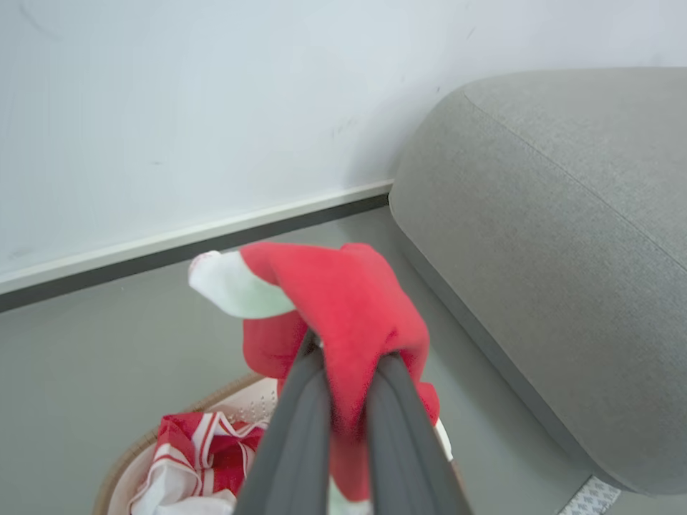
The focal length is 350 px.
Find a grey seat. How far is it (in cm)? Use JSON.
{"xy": [594, 194], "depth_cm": 36.0}
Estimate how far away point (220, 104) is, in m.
0.461
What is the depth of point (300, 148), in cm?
57.8
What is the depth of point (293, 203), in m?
0.662
